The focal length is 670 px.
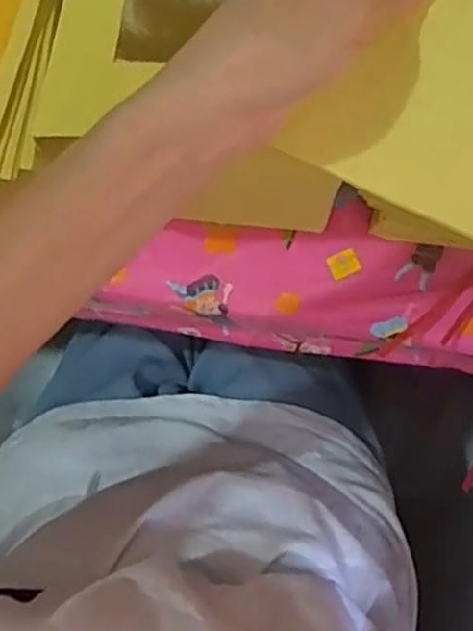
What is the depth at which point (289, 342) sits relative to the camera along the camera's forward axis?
1.707 feet

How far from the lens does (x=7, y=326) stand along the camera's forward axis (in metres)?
0.281

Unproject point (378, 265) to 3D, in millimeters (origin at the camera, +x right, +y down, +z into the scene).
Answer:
(101, -36, 470)

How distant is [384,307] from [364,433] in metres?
0.213

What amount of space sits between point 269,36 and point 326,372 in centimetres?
43.0

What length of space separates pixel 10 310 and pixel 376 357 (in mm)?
314

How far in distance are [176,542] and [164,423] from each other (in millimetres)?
159

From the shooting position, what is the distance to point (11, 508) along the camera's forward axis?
0.572 m

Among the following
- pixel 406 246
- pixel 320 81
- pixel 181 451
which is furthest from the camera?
pixel 181 451

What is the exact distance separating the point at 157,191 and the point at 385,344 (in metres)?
0.249

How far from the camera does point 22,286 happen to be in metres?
0.274

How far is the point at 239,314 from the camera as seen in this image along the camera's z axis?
476 millimetres

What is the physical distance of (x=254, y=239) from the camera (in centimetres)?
48.2

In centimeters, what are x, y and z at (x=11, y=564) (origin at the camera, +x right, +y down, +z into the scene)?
(-15.6, 17.3, 50.3)

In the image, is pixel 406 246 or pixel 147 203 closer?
pixel 147 203

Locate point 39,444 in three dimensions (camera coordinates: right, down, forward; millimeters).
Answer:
(-167, 109, 606)

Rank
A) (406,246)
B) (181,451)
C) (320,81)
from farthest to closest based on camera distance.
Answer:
(181,451), (406,246), (320,81)

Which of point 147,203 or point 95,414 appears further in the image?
point 95,414

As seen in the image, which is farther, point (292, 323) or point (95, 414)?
point (95, 414)

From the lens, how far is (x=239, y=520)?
0.481 metres

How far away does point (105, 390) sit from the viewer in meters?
0.660

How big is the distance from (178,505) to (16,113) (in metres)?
0.280

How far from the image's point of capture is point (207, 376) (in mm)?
674
